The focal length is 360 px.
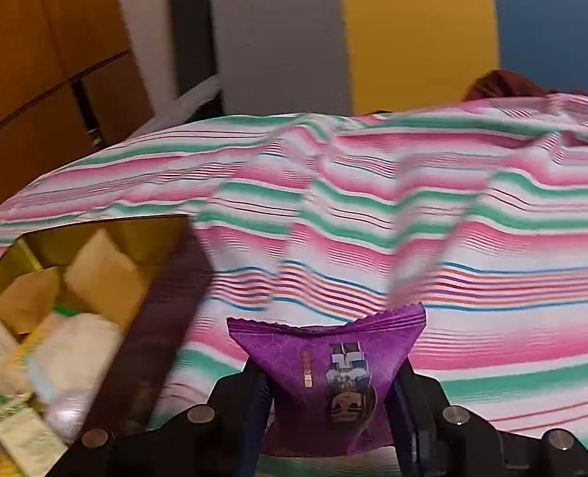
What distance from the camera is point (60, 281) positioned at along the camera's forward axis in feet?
1.017

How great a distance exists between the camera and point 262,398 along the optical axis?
0.089 meters

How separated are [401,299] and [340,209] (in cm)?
10.3

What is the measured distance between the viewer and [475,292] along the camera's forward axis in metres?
0.200

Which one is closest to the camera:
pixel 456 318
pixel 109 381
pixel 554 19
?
pixel 109 381

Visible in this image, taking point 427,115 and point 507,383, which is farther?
point 427,115

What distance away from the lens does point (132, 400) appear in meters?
0.168

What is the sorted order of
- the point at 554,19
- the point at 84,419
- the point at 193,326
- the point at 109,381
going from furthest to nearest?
the point at 554,19 > the point at 193,326 > the point at 109,381 > the point at 84,419

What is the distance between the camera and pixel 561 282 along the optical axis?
192 mm

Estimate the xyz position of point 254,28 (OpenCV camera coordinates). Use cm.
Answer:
(-11.7, -56.0, 84.4)

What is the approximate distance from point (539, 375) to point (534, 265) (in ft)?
0.288

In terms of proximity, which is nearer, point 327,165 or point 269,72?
point 327,165

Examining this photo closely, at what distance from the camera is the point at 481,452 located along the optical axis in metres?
0.057

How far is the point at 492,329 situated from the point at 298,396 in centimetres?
14.5

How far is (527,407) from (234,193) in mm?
284

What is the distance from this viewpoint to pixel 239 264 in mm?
263

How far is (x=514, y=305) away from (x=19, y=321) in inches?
15.84

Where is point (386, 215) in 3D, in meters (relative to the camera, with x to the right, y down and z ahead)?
(0.077, -0.019, 0.293)

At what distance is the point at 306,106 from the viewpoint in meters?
0.904

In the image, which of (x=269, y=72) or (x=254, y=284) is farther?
(x=269, y=72)

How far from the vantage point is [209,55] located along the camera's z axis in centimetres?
98.7

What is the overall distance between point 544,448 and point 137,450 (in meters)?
0.092

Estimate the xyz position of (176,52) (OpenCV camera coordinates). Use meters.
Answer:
(-0.389, -0.598, 1.011)
